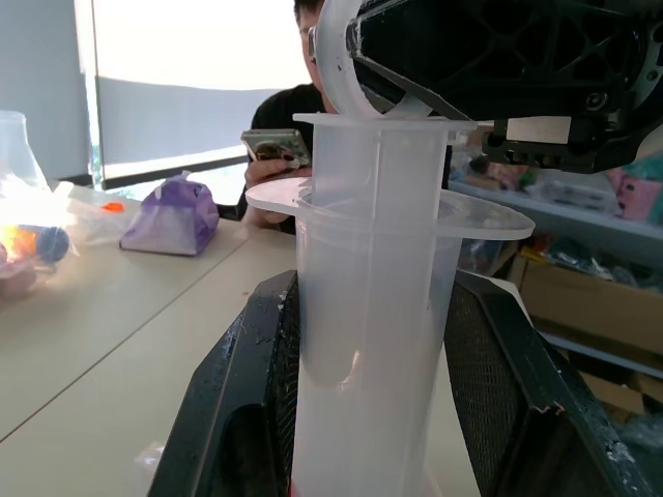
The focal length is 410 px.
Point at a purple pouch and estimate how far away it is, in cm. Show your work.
Position in the image: (176, 222)
Opposite edges: (142, 204), (207, 241)
Apparent size = √((207 − 142)² + (241 − 204)²) = 75 px
Actual size ≈ 9.3 cm
Distance from the camera = focal length × actual size ÷ apparent size = 410 × 9.3 ÷ 75 = 50.8 cm
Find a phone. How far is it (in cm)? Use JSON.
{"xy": [265, 144], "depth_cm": 52.3}
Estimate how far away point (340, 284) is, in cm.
8.7
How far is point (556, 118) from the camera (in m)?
0.11
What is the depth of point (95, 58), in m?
0.92
